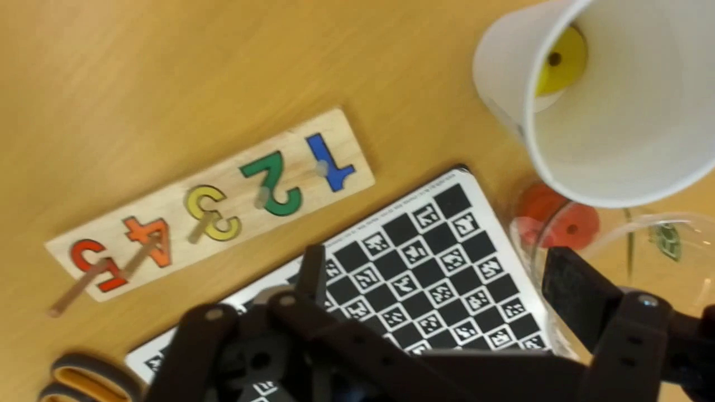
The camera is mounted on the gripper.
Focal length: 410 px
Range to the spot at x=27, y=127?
24.7 cm.

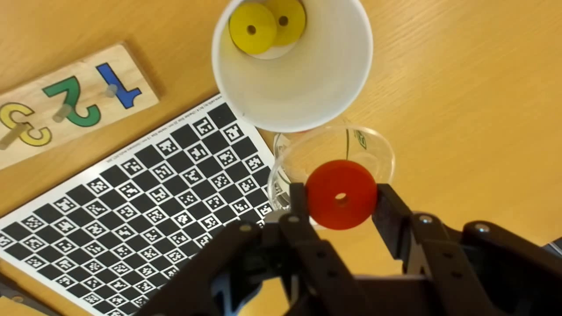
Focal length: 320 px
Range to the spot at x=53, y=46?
24.4 cm.

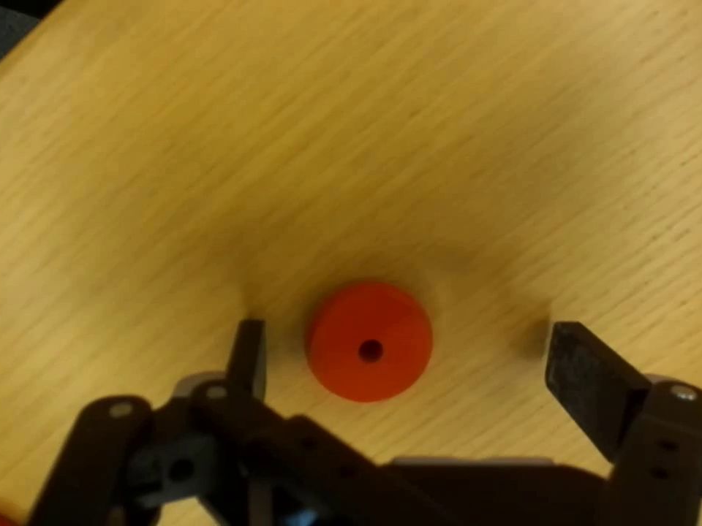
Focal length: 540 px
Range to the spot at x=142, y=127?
13.9 cm.

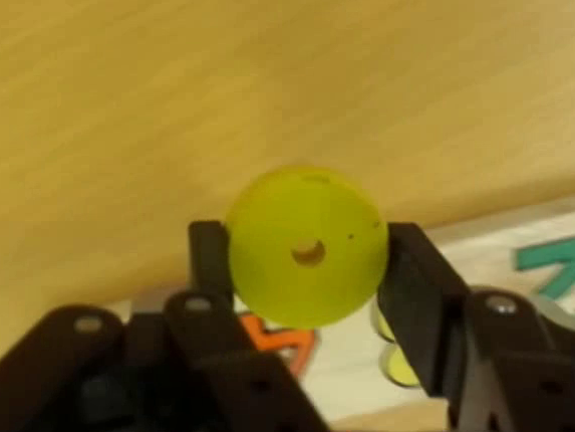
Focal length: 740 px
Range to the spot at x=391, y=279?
16.9 cm.

